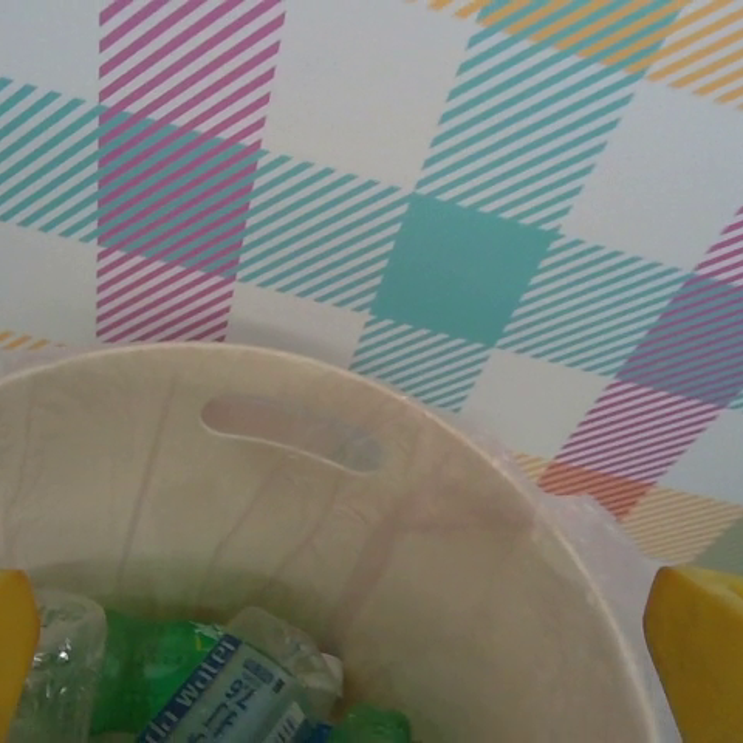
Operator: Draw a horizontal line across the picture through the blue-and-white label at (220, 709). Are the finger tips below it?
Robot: no
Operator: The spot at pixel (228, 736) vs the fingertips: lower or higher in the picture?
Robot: lower
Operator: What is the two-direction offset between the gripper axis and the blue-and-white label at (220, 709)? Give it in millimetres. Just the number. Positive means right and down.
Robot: (-53, 189)
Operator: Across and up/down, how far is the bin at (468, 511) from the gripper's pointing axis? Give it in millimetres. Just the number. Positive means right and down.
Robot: (57, 97)
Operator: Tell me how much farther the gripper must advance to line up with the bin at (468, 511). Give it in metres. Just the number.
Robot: 0.142
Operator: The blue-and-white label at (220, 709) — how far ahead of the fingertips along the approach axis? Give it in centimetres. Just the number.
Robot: 11.4
